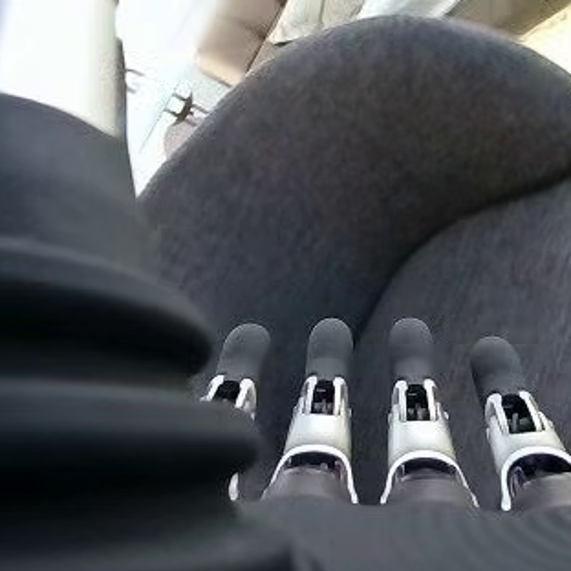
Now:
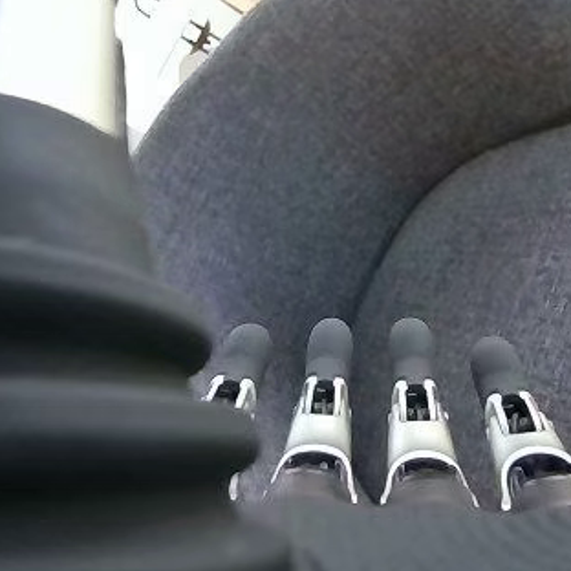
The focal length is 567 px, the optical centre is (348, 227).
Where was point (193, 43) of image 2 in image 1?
[176, 114]
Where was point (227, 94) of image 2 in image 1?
[207, 173]
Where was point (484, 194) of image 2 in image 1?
[459, 263]
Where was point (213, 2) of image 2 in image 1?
[196, 75]
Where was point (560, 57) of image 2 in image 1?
[520, 134]
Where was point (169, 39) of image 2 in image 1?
[153, 112]
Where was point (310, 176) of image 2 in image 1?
[290, 249]
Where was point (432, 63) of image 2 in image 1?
[402, 140]
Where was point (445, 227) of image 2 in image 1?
[424, 296]
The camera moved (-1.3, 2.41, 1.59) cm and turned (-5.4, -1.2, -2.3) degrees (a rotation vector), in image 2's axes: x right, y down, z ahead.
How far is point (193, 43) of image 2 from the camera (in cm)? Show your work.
Same point in image 1: (176, 114)
Lens distortion: small
Without the rotation = (176, 114) rotated by (5.4, 1.2, 2.3) degrees = (191, 51)
Disparity in y = 51 - 43 = 8 px, too small to triangulate
Depth by eye: about 189.6 cm
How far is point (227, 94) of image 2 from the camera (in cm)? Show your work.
Same point in image 1: (207, 173)
Lens distortion: small
Without the rotation = (207, 173) rotated by (5.4, 1.2, 2.3) degrees = (221, 113)
Disparity in y = 113 - 94 = 19 px
Pixels from centre = 113 - 227 = -114 px
Depth = (focal length * move down - pixels from centre * move ahead) / disparity = (567 * 2.41 - (-114) * 1.59) / 19 = (1366.47 - (-181.26)) / 19 = 1547.73 / 19 = 81.5 cm
